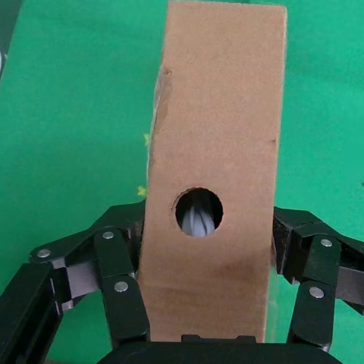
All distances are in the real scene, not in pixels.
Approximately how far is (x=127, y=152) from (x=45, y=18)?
18.9 cm

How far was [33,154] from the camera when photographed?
1.195 feet

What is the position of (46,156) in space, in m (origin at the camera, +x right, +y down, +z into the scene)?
(-0.149, -0.028, 0.365)

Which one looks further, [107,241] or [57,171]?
[57,171]

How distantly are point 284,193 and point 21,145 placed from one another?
0.977ft

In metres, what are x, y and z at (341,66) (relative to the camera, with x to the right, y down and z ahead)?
(0.192, -0.138, 0.396)

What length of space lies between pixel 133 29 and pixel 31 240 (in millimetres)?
267

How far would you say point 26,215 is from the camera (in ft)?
1.164

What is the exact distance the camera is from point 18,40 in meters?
0.382

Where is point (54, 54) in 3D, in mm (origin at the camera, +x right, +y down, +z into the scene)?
(-146, -146, 381)

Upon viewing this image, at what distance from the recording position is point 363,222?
371mm

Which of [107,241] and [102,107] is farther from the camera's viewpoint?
[102,107]

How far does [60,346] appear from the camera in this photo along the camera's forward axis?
33.6 cm

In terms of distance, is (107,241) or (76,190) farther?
(76,190)

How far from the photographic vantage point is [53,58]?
14.98 inches

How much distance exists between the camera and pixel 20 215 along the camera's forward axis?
13.95 inches

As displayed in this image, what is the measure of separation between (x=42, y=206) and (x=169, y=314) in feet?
0.922

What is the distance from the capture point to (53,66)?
14.92 inches

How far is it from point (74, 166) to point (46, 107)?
7.4 centimetres

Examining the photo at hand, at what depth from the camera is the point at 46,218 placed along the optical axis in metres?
0.356

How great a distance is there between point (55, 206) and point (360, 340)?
355mm
